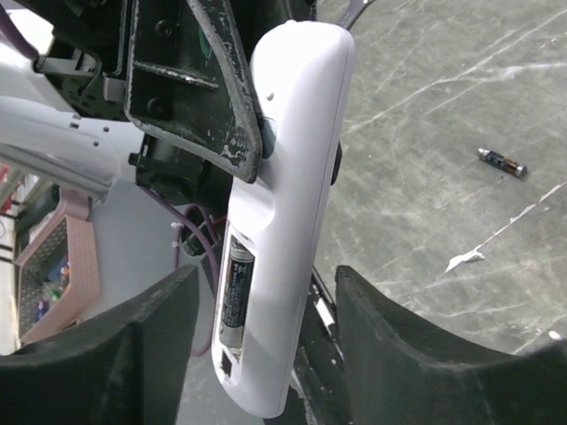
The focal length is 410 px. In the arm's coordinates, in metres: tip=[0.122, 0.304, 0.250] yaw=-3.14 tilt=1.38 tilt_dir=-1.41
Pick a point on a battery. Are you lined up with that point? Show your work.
Battery: at (491, 157)
Going straight down, the gripper lands at: (265, 272)
Offset right in the picture ≈ 0.058 m
Offset up in the picture ≈ 0.153 m
Picture right, in the arm's axes = (cos(yaw), sin(yaw)) = (cos(-3.14), sin(-3.14)) = (-1.000, -0.002)
Picture up, in the arm's axes = (-sin(yaw), cos(yaw)) = (0.002, -1.000)
Move = offset right · picture right + offset up · picture up = 0.058 · (-1.000, -0.002) + 0.153 · (0.002, -1.000) = (-0.058, -0.153) m
Target = tip + move = (0.122, 0.304) + (-0.058, -0.153) = (0.064, 0.151) m
Distance to move = √((-0.058)² + (-0.153)²) = 0.164 m
Lined up (within 0.02 m)? 0.164 ≥ 0.02, so no
